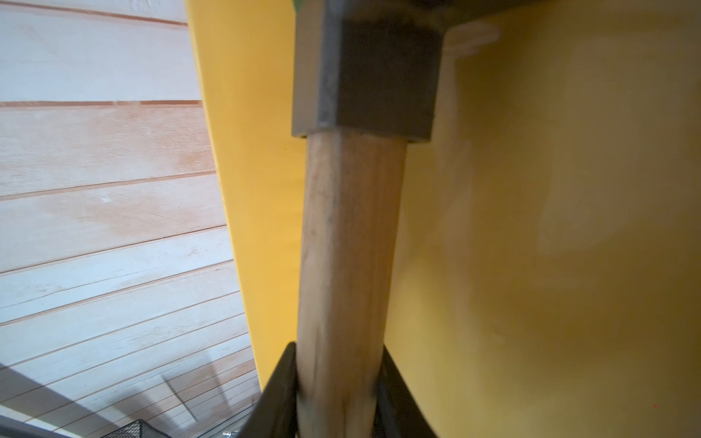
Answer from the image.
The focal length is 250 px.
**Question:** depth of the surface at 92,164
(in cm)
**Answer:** Somewhere near 20.5 centimeters.

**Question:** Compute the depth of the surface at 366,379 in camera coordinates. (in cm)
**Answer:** The surface at 366,379 sits about 6.6 centimeters away.

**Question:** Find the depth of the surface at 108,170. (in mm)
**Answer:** That's 213 millimeters.

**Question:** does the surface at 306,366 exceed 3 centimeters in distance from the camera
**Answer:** yes

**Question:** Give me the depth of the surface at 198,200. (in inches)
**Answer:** Maybe 10.5 inches.

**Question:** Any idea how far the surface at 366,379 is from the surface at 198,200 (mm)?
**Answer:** They're about 262 millimeters apart.

